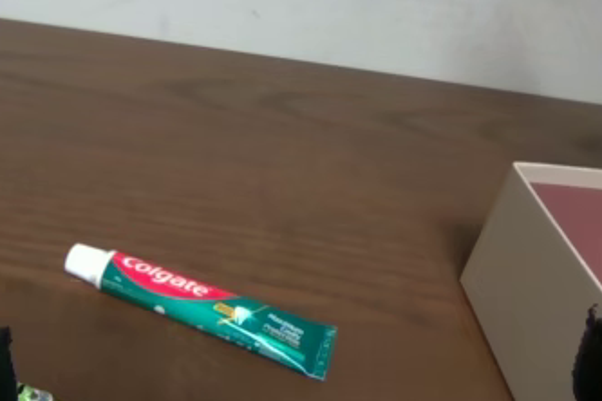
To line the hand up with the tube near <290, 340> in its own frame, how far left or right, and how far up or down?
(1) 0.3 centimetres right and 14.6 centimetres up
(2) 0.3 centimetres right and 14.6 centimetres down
2
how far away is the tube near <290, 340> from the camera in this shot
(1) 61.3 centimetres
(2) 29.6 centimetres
2
